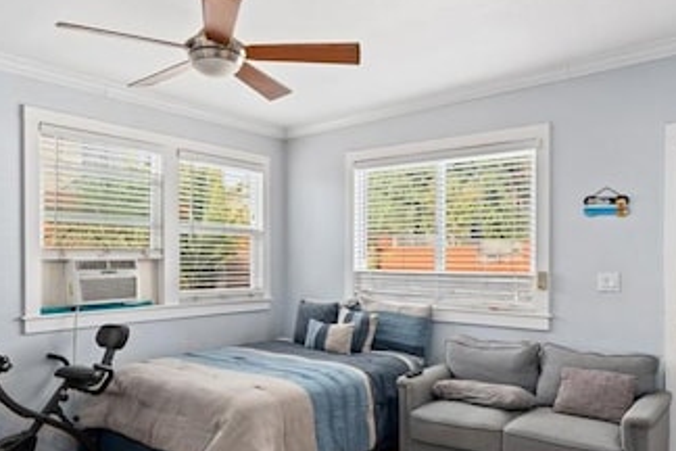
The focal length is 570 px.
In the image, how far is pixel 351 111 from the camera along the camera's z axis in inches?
194

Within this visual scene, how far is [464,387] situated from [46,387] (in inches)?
107

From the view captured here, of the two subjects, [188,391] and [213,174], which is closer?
[188,391]

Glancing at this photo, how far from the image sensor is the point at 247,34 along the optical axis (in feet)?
10.8

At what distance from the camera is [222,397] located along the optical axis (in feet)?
9.87

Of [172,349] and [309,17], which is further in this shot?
[172,349]

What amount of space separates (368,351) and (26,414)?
7.77ft

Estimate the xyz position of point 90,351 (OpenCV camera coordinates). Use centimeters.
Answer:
(-171, 88, 384)

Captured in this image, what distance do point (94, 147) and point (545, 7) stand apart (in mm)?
2944

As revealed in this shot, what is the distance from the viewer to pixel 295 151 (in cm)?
548

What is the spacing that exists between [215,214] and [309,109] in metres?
1.17

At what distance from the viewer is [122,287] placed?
401 cm

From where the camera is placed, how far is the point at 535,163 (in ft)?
13.2

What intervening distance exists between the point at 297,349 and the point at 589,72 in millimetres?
2813

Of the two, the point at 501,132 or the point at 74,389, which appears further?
the point at 501,132

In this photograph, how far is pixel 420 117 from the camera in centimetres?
463

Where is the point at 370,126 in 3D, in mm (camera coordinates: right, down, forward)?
(260, -804, 4938)

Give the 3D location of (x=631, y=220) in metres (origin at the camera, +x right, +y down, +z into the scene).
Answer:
(1.79, -0.01, 3.59)

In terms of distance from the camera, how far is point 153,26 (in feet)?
10.3

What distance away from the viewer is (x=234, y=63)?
2.73 m

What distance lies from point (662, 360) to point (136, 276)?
3536 millimetres
